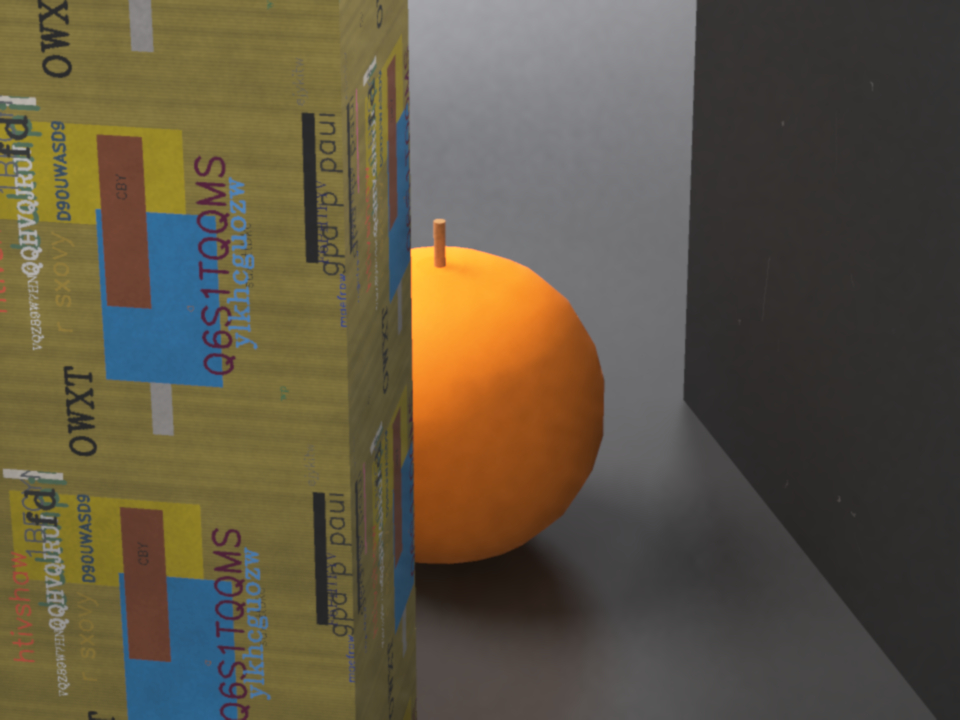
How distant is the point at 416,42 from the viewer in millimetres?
929

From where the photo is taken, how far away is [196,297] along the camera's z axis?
0.46 metres

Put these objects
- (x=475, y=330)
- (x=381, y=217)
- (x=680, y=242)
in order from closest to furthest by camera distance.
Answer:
1. (x=381, y=217)
2. (x=475, y=330)
3. (x=680, y=242)

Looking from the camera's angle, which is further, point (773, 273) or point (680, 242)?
point (680, 242)

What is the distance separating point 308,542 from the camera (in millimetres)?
477

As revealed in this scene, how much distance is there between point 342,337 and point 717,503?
0.659ft

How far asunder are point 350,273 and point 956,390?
0.440 feet

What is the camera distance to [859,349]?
577 millimetres

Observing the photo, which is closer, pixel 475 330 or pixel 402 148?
pixel 402 148

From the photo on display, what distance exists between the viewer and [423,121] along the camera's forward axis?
2.831ft

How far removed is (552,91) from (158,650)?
0.42m

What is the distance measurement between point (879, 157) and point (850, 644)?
0.339ft

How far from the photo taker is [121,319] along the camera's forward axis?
465mm

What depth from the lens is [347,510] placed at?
47.3cm

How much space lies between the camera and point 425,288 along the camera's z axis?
591mm

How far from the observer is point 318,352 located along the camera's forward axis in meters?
0.46

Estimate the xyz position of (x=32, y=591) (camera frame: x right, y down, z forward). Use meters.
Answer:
(-0.077, 0.040, 0.490)

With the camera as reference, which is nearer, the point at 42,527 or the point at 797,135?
the point at 42,527

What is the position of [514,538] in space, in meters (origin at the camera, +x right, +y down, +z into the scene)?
(0.007, 0.038, 0.599)

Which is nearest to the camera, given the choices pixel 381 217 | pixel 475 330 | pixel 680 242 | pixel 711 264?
pixel 381 217

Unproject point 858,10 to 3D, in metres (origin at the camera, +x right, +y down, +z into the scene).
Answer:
(0.074, -0.069, 0.556)

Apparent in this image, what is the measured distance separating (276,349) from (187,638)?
2.33 inches

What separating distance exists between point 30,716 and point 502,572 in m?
0.14
